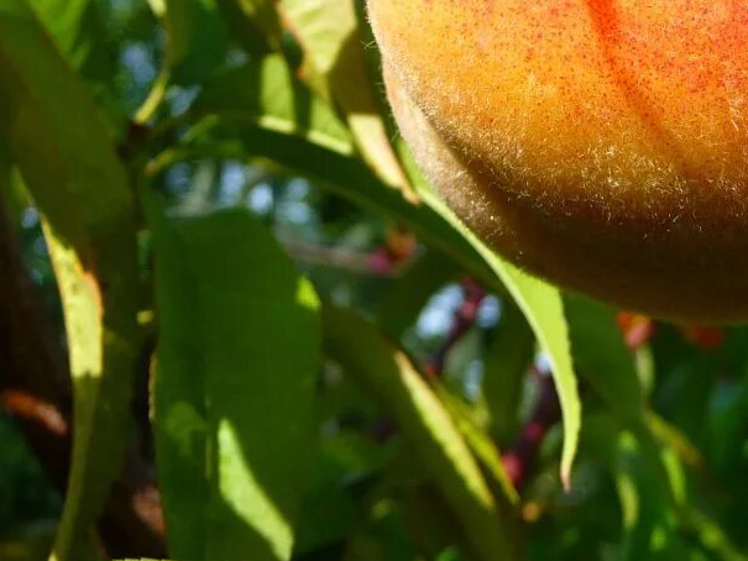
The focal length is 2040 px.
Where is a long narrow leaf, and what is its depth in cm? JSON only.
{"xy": [233, 387], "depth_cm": 28.0}
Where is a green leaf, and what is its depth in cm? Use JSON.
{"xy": [428, 219], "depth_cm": 30.9}
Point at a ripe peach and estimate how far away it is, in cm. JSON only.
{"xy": [690, 11], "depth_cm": 20.9}
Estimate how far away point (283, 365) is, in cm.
28.3
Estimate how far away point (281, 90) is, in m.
0.317
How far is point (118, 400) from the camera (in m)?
0.271
